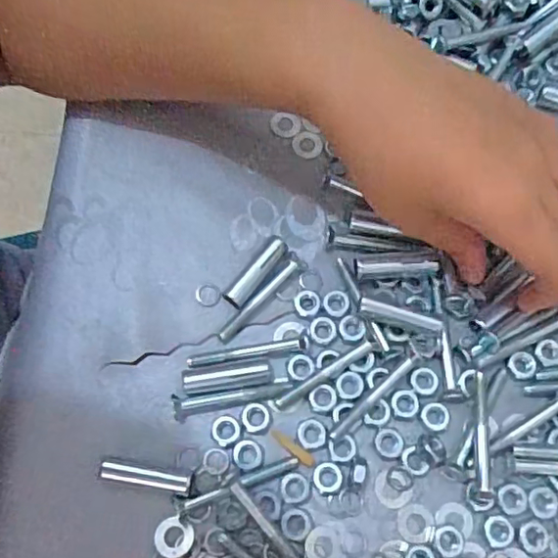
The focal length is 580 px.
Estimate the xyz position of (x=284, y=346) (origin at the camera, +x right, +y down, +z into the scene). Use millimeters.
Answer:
(2, 31, 269)

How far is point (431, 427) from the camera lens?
264 mm

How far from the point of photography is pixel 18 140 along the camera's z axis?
1.147 m

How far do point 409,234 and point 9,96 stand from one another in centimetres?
108.6

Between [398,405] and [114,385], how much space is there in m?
0.131

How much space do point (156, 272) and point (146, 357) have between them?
44mm

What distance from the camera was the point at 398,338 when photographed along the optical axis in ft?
0.899

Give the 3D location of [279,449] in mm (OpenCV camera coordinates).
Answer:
(0, 77, 262)

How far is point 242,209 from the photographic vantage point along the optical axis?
301 millimetres

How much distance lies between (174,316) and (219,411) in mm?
51

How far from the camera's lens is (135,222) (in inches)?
11.67

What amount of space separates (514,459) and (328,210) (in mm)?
145

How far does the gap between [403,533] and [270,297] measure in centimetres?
12.0

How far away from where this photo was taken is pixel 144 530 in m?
0.247

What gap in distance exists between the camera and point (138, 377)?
0.268m

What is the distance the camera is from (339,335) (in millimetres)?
275

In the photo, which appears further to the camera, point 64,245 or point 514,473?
point 64,245

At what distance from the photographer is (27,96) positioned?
1.133 metres

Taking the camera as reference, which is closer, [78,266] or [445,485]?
[445,485]

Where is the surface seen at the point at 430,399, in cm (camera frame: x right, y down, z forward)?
(7.0, 5.6, 26.7)
